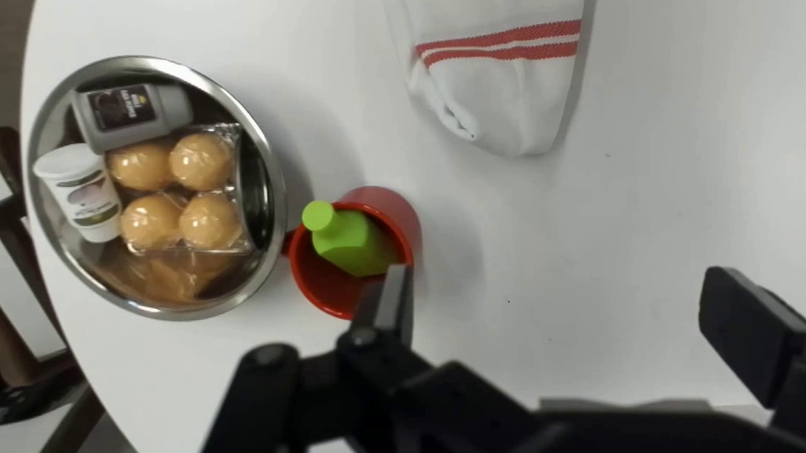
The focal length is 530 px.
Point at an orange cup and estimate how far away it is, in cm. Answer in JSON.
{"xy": [404, 217], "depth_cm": 40.4}
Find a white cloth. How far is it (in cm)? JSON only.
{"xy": [498, 99], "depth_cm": 36.4}
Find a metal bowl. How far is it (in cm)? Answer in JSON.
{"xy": [167, 314], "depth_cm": 40.8}
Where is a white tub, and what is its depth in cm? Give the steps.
Location: (81, 191)
Edge pixels: (57, 149), (117, 235)
Apparent span = √((117 - 57)² + (235 - 149)²) = 105 px
True span ≈ 7.8 cm
Distance = focal length · true span / apparent span = 530 · 7.8 / 105 = 39.4 cm
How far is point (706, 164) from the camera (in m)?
0.41
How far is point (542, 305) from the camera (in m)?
0.46
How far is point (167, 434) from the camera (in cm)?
54.2
